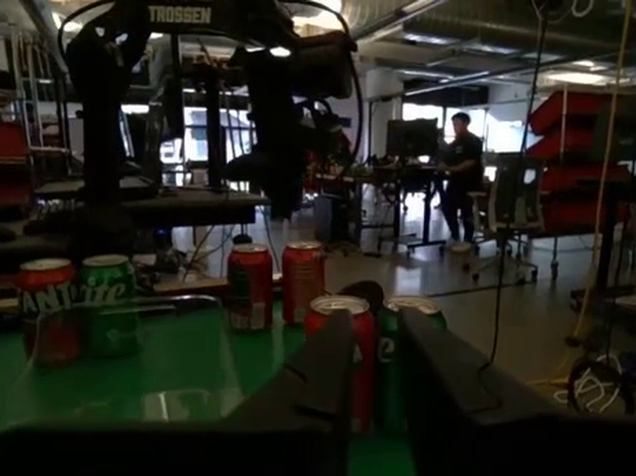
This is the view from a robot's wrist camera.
### Suppose a depth sensor's output is colored so far things are bright and near things are dark. Which of the green soda can near column 388, row 396 or the red soda can near column 251, row 273 shows up darker?
the green soda can

### With +z pointing forward from the camera, does the red soda can near column 251, row 273 have the greater z coordinate compared with the green soda can near column 388, row 396?
yes

### Turned a quarter turn counterclockwise, would the green soda can near column 388, row 396 sit above the red soda can near column 251, row 273 in the picture?
yes

### Shove the green soda can near column 388, row 396 away from the red soda can near column 251, row 273: does it go right or left in this picture?
right

